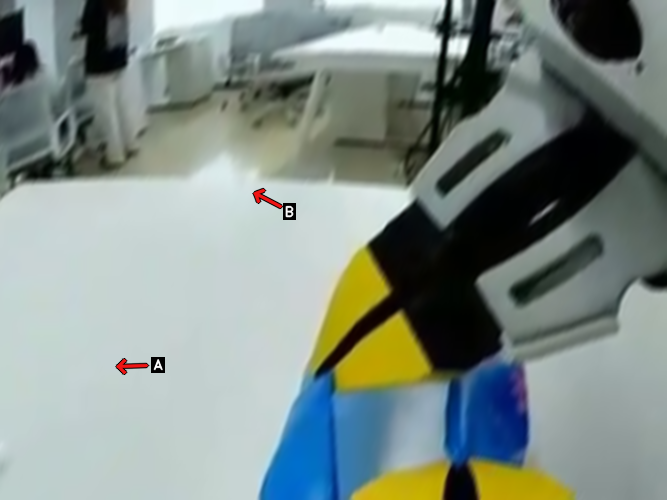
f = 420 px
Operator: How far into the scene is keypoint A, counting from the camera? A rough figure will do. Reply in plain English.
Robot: Close to 12 in.
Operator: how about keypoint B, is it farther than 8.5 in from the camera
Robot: Yes.
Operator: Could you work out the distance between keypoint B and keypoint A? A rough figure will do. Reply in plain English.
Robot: Close to 11 in.
